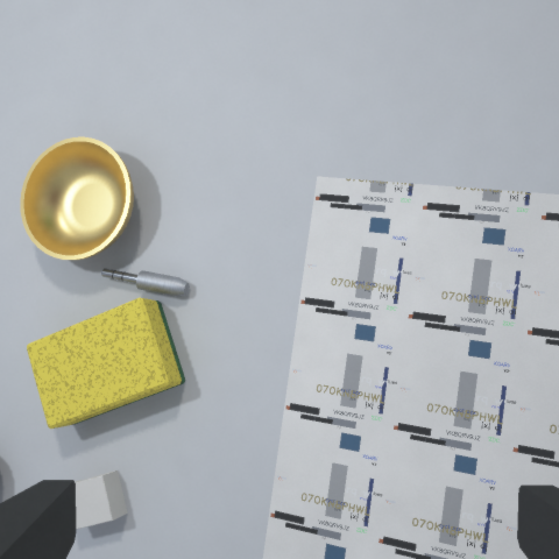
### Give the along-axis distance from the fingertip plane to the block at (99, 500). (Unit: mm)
284

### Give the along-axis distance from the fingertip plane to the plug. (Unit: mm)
305

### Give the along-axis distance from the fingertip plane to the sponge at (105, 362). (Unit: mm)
287

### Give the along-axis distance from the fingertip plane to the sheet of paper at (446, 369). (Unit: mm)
255

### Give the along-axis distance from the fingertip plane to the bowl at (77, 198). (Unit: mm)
343

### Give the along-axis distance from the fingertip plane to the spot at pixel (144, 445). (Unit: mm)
303

